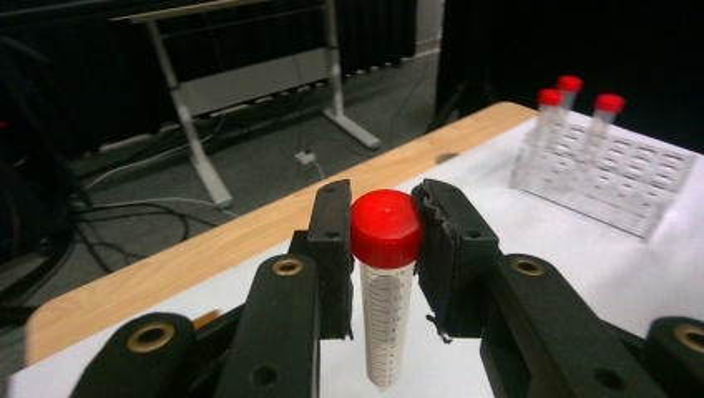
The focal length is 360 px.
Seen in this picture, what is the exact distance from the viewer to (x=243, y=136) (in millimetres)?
1932

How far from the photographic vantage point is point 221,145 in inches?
73.56

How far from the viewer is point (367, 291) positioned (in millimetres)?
108

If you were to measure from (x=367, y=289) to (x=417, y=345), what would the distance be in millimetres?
230

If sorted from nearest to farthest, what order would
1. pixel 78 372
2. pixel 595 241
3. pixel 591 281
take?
pixel 78 372, pixel 591 281, pixel 595 241

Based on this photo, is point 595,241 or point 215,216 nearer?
point 595,241

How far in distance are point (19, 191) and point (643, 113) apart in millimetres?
1824

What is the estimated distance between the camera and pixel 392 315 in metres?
0.116

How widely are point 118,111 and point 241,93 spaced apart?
686mm

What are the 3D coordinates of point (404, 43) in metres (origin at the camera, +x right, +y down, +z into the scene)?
(0.369, -1.107, 2.550)

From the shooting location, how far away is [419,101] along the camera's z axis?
2112 mm

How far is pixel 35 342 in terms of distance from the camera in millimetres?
352

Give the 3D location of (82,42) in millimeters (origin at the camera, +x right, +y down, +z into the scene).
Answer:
(-1208, -706, 1599)

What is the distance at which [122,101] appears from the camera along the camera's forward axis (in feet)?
5.908

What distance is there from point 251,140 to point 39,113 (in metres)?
0.880

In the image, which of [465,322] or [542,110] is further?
[542,110]

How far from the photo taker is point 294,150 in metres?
1.778

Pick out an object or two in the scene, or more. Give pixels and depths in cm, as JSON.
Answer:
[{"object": "red screw cap", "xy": [386, 229], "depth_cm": 9.1}]
